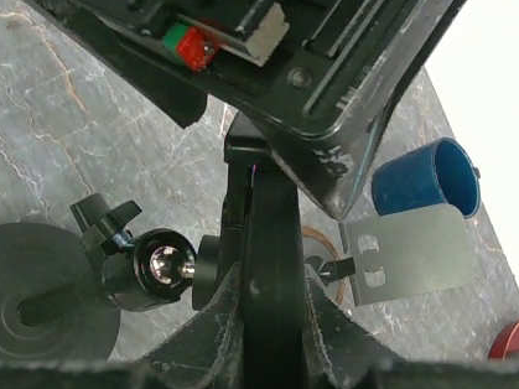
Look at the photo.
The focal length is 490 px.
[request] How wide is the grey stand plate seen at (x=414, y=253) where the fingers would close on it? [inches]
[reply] I'd put it at 3.5 inches.
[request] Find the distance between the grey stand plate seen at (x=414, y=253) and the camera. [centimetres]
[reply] It's about 38.6 centimetres away.
